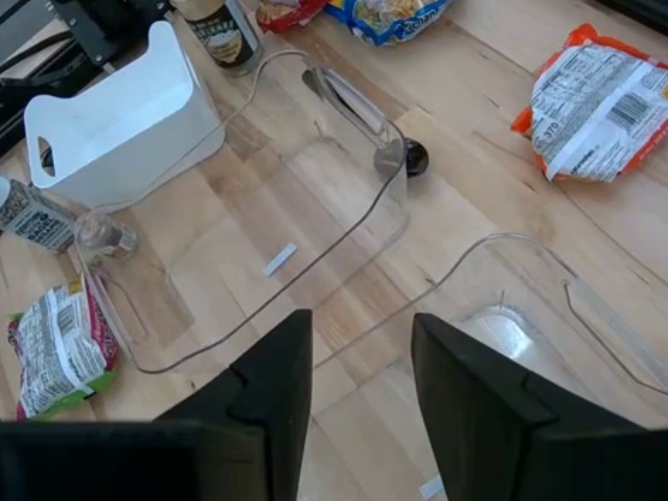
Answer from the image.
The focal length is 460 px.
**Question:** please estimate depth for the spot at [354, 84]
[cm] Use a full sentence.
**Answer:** In camera coordinates, the spot at [354, 84] has a depth of 49.5 cm.

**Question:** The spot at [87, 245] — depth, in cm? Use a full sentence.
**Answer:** Seen from the camera, the spot at [87, 245] lies at a depth of 44.9 cm.

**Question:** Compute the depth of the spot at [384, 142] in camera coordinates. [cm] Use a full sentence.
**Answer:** The distance from the camera to the spot at [384, 142] is 44.8 cm.

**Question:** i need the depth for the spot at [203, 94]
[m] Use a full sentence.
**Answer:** The estimated depth of the spot at [203, 94] from the camera is 0.463 m.

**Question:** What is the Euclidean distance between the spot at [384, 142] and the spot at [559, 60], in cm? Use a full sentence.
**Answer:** From the spot at [384, 142] to the spot at [559, 60] it is 16.3 cm.

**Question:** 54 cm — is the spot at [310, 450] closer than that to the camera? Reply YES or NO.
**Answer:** YES

